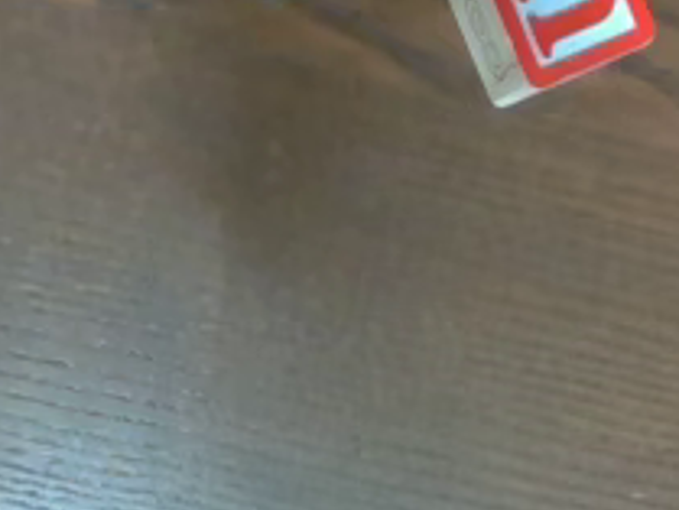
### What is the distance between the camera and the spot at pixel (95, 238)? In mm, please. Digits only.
236

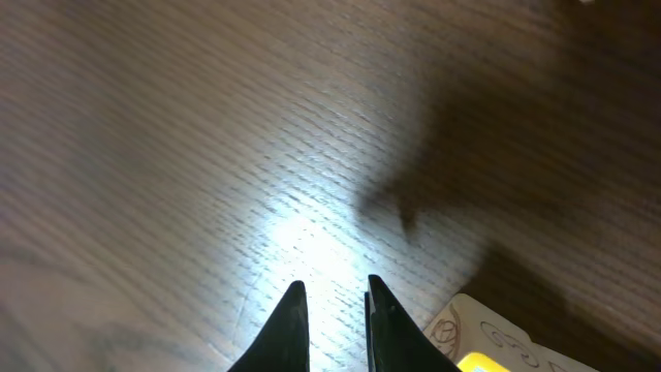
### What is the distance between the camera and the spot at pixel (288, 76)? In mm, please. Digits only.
118

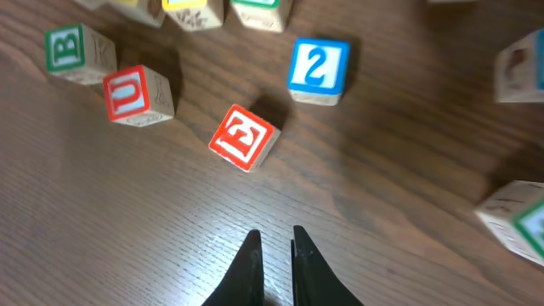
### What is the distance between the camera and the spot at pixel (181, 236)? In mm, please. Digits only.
195

